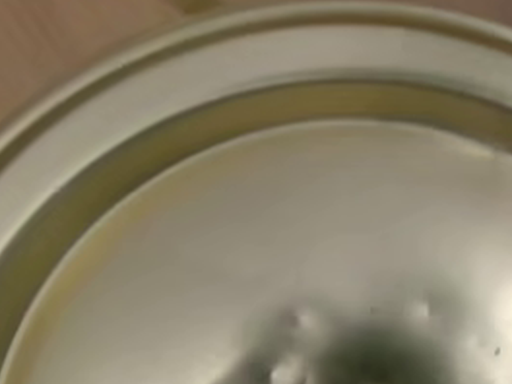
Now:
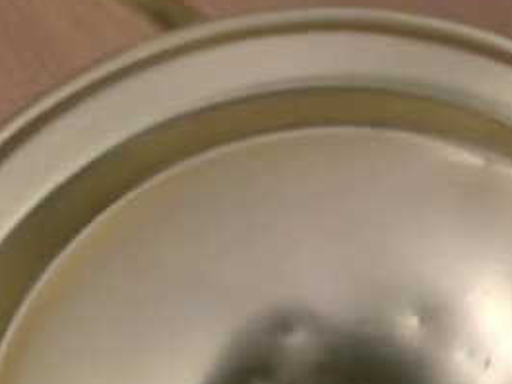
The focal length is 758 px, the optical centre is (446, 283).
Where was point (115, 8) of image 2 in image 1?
out of view
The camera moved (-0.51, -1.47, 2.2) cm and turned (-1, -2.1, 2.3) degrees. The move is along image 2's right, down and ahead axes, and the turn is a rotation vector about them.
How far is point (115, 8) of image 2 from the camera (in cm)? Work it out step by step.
Same point in image 1: out of view, so can't triangulate
Depth by eye ≈ 19.0 cm
